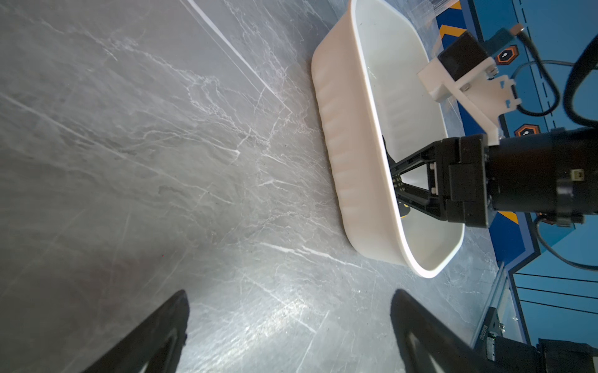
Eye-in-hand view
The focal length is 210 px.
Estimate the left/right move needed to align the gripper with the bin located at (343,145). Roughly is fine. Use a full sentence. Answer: To be in line with the bin located at (343,145), the fingertips should slide 43 millimeters to the right.
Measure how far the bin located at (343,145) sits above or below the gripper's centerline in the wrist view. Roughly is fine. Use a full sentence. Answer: On the wrist cam picture, the bin located at (343,145) is away from where the fingers aim, vertically, by 31 millimeters up.
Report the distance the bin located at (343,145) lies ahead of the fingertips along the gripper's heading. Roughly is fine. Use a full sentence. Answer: To be level with the bin located at (343,145), the gripper must still advance 123 millimeters.
